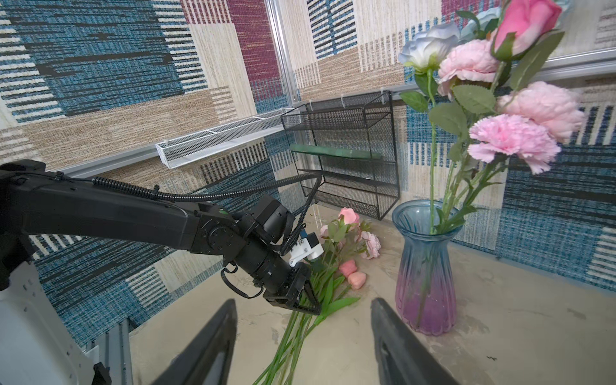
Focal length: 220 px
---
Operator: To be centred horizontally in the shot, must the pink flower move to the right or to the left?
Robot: left
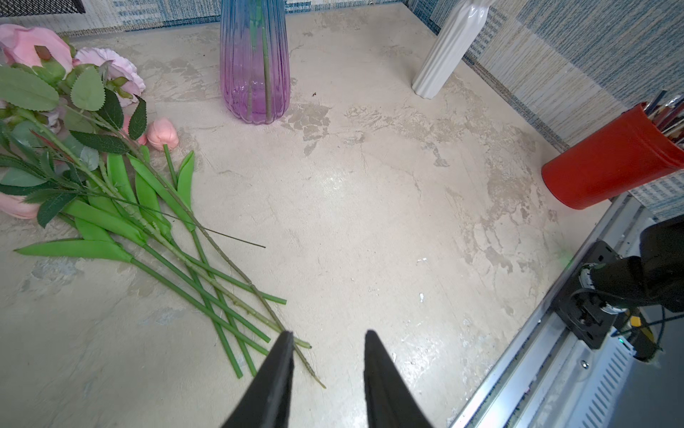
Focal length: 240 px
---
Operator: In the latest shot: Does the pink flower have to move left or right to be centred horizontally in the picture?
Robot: right
